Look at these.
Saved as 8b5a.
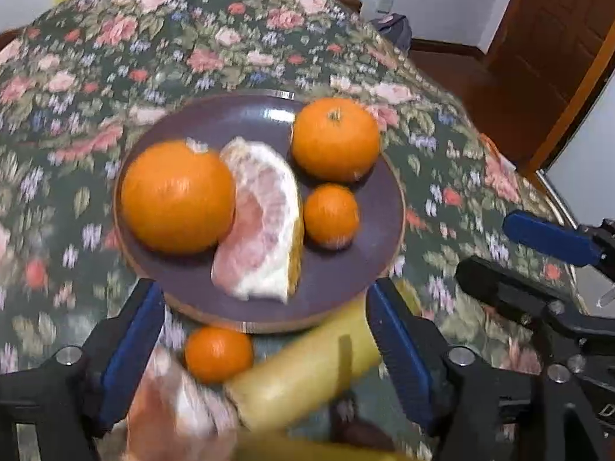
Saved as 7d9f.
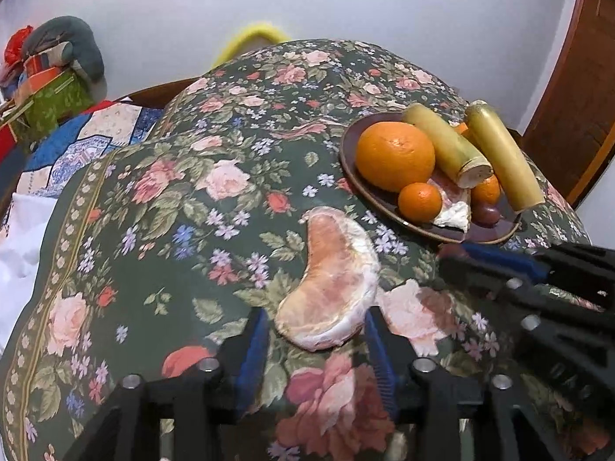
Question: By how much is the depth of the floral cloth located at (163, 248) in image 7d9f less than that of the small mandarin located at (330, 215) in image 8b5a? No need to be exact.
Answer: 50 millimeters

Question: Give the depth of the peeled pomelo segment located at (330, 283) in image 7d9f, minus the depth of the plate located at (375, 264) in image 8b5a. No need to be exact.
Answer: -63 millimeters

